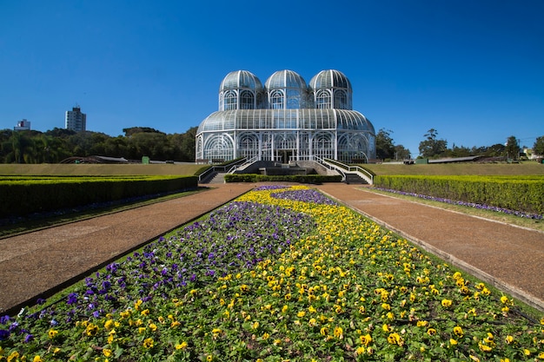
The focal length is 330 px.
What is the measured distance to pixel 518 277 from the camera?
4.19 metres

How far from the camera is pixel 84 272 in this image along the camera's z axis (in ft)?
14.9

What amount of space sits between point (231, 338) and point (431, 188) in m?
14.9

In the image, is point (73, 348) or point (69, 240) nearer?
point (73, 348)

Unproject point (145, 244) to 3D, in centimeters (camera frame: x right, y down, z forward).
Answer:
(-248, 124, 639)

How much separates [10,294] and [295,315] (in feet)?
10.8

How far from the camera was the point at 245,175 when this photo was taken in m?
30.1

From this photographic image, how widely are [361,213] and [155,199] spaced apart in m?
9.73

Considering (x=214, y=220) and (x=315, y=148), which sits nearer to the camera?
(x=214, y=220)

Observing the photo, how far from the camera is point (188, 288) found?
4.03m

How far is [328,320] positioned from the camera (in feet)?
10.3

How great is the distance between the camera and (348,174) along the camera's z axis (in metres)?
32.6

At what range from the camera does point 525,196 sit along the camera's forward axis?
977 cm

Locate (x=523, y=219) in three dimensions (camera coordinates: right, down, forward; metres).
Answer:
(6.92, 1.05, 8.96)

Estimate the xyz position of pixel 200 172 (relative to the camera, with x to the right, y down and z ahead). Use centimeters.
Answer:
(-685, -83, 3112)

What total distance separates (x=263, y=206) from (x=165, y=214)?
3.31 m

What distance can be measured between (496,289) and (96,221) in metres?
9.11

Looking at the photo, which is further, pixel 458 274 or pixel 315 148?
pixel 315 148

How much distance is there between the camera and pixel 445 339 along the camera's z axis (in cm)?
288

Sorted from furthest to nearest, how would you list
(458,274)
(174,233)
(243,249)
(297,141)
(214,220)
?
(297,141) > (214,220) > (174,233) > (243,249) > (458,274)

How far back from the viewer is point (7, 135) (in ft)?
183

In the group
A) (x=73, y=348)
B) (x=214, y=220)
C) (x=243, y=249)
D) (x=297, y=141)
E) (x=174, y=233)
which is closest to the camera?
(x=73, y=348)

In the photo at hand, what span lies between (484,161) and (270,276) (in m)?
57.9
